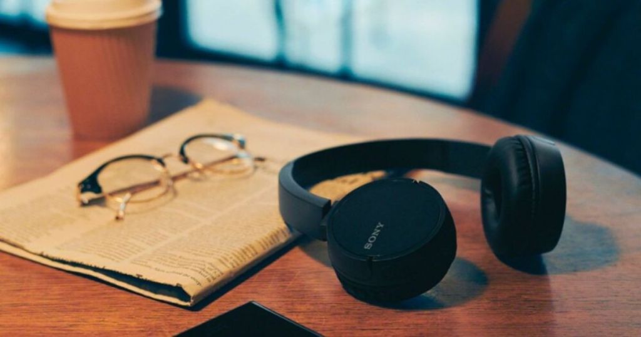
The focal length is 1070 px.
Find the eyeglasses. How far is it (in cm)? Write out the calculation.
Pixel: (156, 173)
Opposite edges: (76, 195), (261, 158)
Span in pixels = sqrt((261 - 76)^2 + (195 - 158)^2) = 189 px
Actual span: about 14.0 cm
Depth = focal length * actual span / span in pixels = 1070 * 14.0 / 189 = 79.3 cm
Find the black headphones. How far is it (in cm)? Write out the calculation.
Pixel: (417, 214)
Opposite edges: (288, 224), (564, 191)
Span in pixels = sqrt((564 - 288)^2 + (224 - 191)^2) = 278 px
Actual span: about 16.2 cm
Depth = focal length * actual span / span in pixels = 1070 * 16.2 / 278 = 62.4 cm
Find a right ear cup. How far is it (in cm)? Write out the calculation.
Pixel: (391, 239)
Opposite edges: (332, 264), (451, 216)
Span in pixels = sqrt((451 - 332)^2 + (264 - 216)^2) = 128 px
Actual span: about 7.2 cm
Depth = focal length * actual span / span in pixels = 1070 * 7.2 / 128 = 60.2 cm
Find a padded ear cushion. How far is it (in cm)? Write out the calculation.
Pixel: (509, 198)
Opposite edges: (509, 136), (509, 255)
Span in pixels = 255 - 136 = 119 px
Actual span: about 6.9 cm
Depth = focal length * actual span / span in pixels = 1070 * 6.9 / 119 = 62.0 cm
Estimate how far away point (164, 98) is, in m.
0.995
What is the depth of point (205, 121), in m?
0.903
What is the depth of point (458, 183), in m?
0.775
